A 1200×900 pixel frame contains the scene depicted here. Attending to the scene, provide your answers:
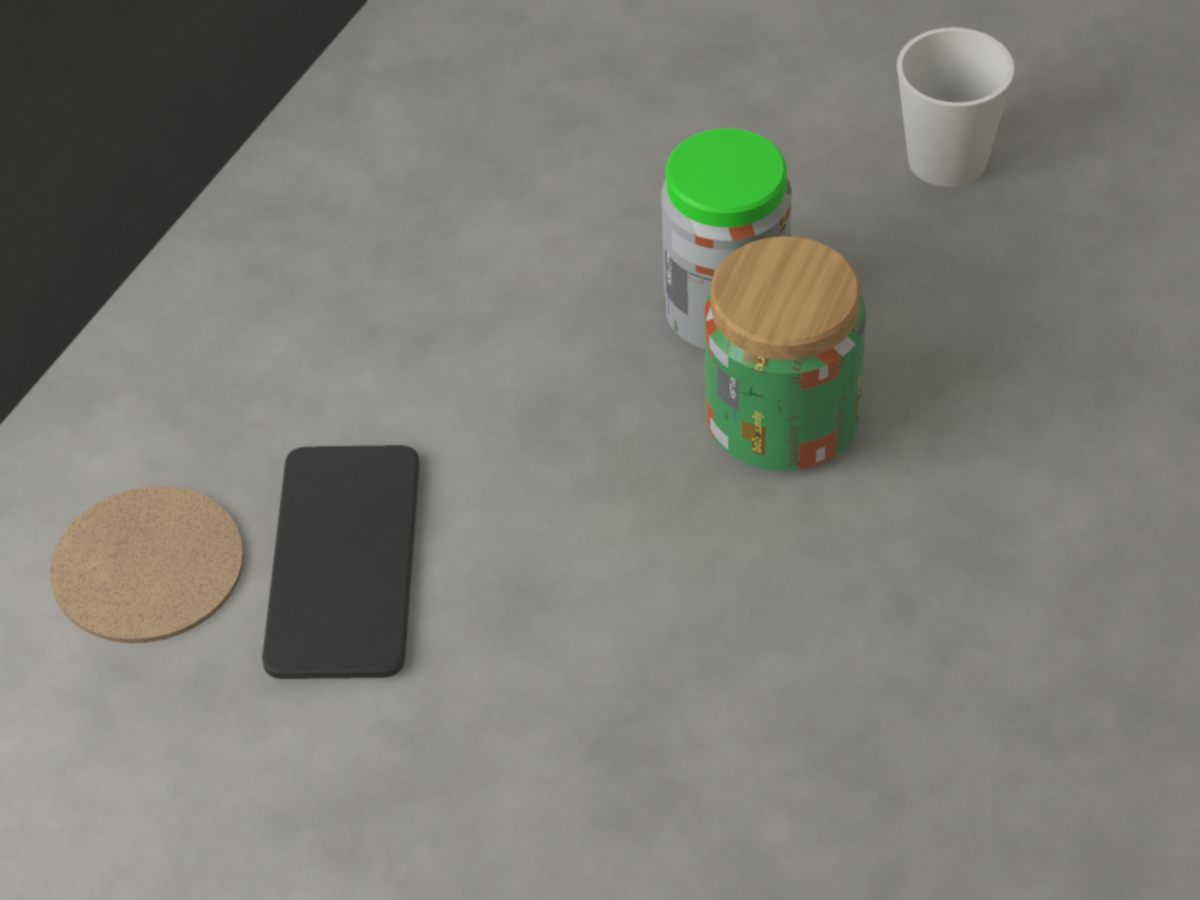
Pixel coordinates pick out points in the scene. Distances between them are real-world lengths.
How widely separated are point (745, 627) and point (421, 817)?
0.658ft

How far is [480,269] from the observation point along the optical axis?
1580 mm

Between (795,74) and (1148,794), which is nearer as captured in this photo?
(1148,794)

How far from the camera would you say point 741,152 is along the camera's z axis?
146.8 cm

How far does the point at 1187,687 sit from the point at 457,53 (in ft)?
2.09

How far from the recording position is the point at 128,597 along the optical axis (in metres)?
1.43

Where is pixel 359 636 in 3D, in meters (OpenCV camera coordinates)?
(-0.126, 0.098, 1.401)

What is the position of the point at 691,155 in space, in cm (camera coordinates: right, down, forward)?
(5.0, -16.2, 146.8)

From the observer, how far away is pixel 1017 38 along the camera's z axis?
1.69 meters

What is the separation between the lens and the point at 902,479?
57.66 inches

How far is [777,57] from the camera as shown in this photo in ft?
5.54

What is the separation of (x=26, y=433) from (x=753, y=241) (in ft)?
1.39

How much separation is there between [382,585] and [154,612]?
122 mm

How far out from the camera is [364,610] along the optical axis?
1411 millimetres

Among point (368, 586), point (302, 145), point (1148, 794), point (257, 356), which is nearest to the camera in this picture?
point (1148, 794)

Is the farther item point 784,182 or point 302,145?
point 302,145

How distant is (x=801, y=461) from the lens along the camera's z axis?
4.787 ft
